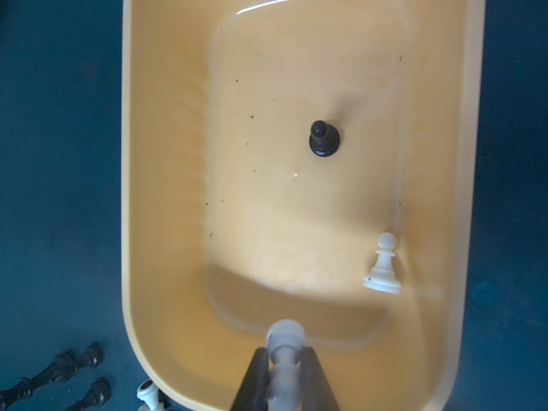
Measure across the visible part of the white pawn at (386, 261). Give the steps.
Real size ≈ 3.3 cm
Edge pixels: (380, 291), (393, 235)
Size in pixels = √((393 - 380)² + (291 - 235)²) = 57 px
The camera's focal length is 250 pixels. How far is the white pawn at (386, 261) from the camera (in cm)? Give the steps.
Depth = focal length × real size / size in pixels = 250 × 3.3 / 57 = 14.5 cm
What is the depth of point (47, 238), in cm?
26.1
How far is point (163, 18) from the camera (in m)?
0.14
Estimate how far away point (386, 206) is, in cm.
16.3
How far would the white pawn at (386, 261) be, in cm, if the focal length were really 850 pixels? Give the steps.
Depth = focal length × real size / size in pixels = 850 × 3.3 / 57 = 49.2 cm
